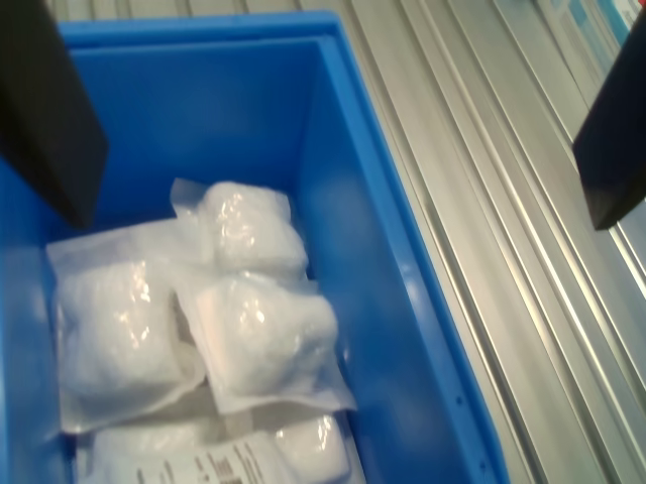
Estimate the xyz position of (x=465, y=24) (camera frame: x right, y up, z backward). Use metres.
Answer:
(0.110, 0.164, -0.481)

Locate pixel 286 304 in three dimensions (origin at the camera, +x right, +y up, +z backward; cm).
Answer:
(-1.6, -3.0, -26.7)

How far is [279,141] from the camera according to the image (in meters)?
0.320

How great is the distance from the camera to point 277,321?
10.24 inches

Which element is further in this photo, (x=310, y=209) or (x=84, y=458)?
(x=310, y=209)

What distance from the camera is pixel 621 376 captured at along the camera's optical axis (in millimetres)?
354

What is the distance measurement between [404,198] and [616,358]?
205 millimetres

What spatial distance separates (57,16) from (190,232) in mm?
210

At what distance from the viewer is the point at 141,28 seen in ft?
0.811

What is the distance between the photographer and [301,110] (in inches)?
11.95

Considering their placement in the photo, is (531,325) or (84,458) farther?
(531,325)

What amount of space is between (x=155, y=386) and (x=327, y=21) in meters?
0.171

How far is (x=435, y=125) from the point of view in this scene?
1.391 ft

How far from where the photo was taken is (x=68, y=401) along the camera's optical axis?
10.54 inches

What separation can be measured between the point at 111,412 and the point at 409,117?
26.9 centimetres

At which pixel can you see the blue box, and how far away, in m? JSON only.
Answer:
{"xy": [393, 333], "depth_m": 0.237}

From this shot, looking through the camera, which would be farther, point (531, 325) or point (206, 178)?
point (531, 325)

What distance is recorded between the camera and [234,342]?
25.5 centimetres
